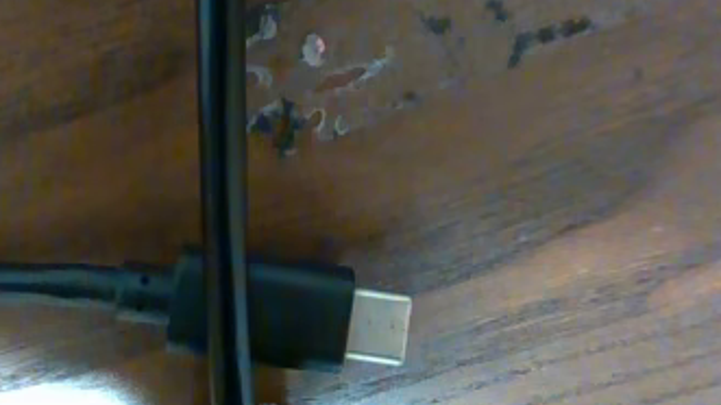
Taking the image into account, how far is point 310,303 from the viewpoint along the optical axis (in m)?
0.084

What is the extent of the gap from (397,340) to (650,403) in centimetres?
3.8

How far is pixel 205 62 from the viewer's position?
0.072 m

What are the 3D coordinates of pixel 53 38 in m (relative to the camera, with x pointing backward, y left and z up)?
(-0.069, 0.032, 0.017)

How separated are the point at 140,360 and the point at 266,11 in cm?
4.6

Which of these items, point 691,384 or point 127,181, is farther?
point 691,384

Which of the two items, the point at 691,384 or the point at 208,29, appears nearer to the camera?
the point at 208,29

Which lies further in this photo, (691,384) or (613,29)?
(691,384)

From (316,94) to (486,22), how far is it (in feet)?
0.062

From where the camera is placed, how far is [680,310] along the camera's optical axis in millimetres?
99

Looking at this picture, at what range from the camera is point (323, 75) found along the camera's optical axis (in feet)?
0.252

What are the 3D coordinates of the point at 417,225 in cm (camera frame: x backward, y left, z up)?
(-8.6, -0.6, -0.3)

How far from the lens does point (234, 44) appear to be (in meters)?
0.072

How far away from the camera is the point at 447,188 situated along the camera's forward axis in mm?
85

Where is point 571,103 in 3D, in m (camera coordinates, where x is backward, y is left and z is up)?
(-0.084, -0.023, 0.011)

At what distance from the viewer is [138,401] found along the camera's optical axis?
89mm

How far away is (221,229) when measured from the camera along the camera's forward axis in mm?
78

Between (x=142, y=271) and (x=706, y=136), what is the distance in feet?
0.217

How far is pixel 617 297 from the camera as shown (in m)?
0.096
